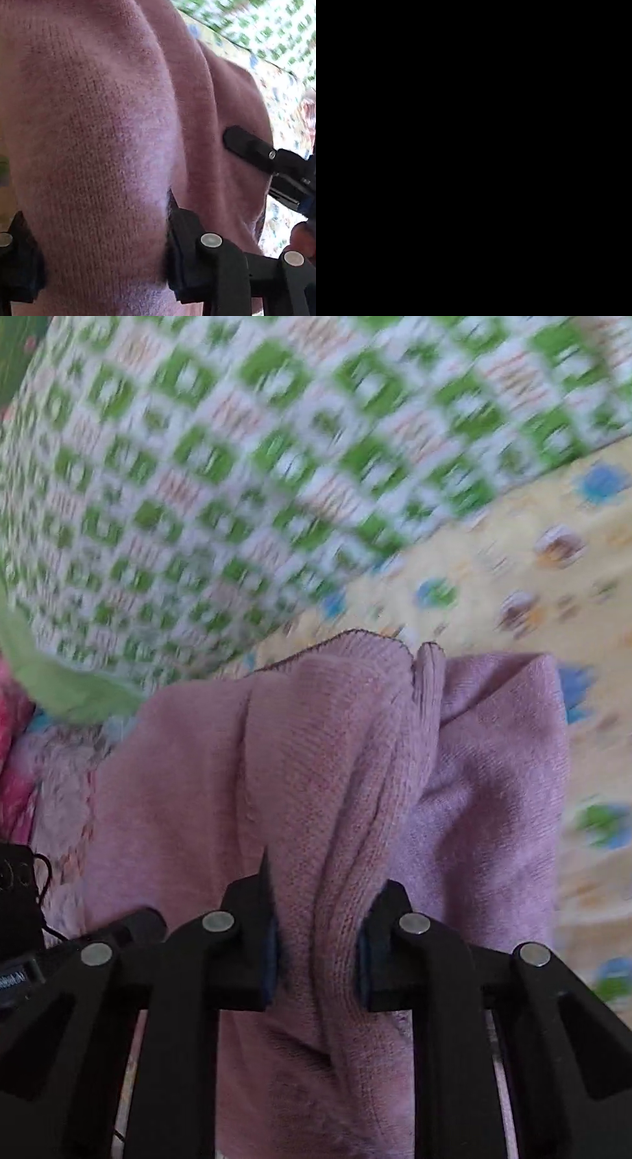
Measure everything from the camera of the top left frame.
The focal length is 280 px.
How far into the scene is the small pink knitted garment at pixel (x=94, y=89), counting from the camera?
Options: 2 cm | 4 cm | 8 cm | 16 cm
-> 8 cm
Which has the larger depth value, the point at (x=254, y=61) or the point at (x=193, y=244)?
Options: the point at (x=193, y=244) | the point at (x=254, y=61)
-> the point at (x=254, y=61)
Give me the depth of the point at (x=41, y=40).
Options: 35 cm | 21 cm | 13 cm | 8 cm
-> 8 cm
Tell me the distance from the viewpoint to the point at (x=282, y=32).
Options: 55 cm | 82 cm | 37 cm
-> 55 cm
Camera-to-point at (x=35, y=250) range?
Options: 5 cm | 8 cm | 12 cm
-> 8 cm
